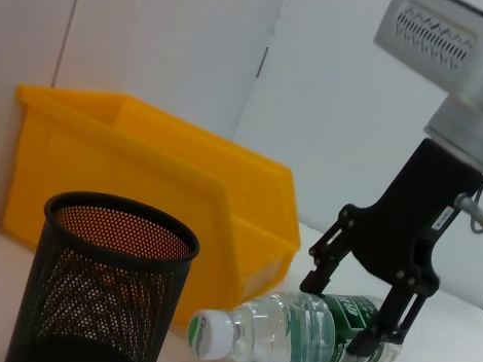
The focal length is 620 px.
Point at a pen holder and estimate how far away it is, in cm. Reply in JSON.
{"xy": [113, 258], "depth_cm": 29.8}
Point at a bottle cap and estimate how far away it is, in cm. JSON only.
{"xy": [211, 326], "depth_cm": 37.9}
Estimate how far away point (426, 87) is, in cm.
79.4
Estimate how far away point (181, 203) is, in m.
0.440
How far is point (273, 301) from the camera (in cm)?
41.7
